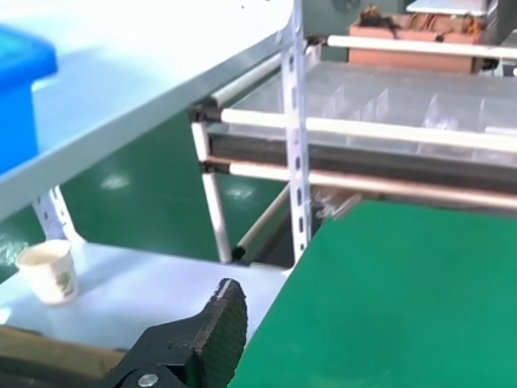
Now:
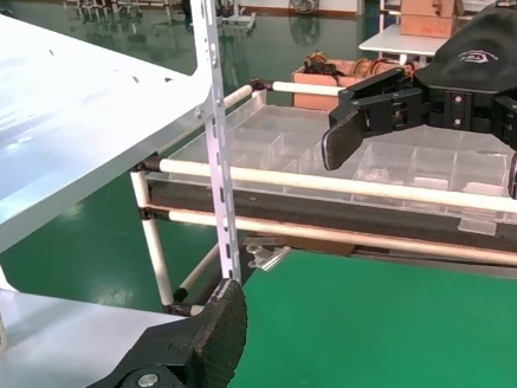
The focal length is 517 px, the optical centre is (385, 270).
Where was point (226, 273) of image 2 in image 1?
[296, 221]
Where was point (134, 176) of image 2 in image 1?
[195, 128]
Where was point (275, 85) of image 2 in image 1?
[330, 40]
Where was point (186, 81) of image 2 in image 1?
[263, 5]
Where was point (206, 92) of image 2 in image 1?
[287, 17]
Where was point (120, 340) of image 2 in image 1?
[188, 289]
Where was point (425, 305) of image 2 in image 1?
[509, 254]
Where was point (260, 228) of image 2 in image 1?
[323, 181]
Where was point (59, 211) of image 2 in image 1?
[143, 128]
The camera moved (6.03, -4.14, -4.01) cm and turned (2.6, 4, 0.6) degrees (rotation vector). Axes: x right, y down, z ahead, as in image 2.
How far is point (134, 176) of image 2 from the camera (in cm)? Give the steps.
Match in image 1: (195, 128)
Lens distortion: small
Corrected for the turn = (195, 128) rotated by (-2.6, -4, -0.6) degrees = (154, 151)
Shift in y = 151 − 176 = -25 px
Pixels from centre = 151 − 270 = -119 px
Depth = (focal length × move down − pixels from centre × move ahead) / shift = (517 × (-4.14) − (-119) × (-4.01)) / (-25) = (-2140.38 − 477.19) / (-25) = -2617.57 / (-25) = 104.7 cm
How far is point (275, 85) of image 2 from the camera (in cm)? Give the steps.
Match in image 1: (330, 40)
Lens distortion: small
Corrected for the turn = (330, 40) rotated by (-2.6, -4, -0.6) degrees = (292, 66)
Shift in y = 66 − 85 = -19 px
Pixels from centre = 66 − 270 = -204 px
Depth = (focal length × move down − pixels from centre × move ahead) / shift = (517 × (-4.14) − (-204) × (-4.01)) / (-19) = (-2140.38 − 818.04) / (-19) = -2958.42 / (-19) = 155.7 cm
